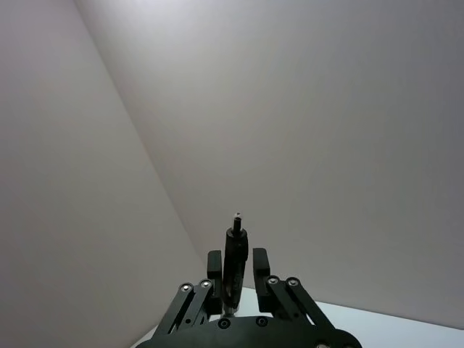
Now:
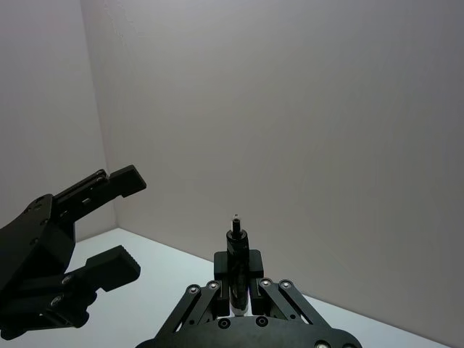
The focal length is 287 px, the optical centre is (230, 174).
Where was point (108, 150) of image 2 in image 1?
[180, 216]
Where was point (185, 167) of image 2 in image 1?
[253, 218]
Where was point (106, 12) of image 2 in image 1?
[142, 105]
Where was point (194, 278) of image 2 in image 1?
hidden
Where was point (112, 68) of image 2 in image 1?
[161, 148]
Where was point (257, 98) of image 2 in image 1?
[298, 144]
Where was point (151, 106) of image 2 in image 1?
[205, 171]
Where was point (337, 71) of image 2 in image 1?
[370, 99]
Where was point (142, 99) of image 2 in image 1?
[195, 168]
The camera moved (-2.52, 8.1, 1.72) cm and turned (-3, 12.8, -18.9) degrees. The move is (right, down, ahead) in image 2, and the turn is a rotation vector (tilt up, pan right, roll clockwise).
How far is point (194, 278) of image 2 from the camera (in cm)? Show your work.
Match in image 1: hidden, so can't triangulate
Depth by eye ≈ 65.4 cm
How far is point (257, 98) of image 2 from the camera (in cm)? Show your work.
Match in image 1: (298, 144)
Lens distortion: small
Without the rotation = (298, 144) rotated by (3, -12.8, 18.9) degrees = (242, 143)
Parallax in y = 143 - 98 = 45 px
Pixels from centre = 143 - 174 = -31 px
Depth = (focal length * move down - pixels from centre * move ahead) / parallax = (287 * 8.1 - (-31) * 1.72) / 45 = (2324.7 - (-53.32)) / 45 = 2378.02 / 45 = 52.8 cm
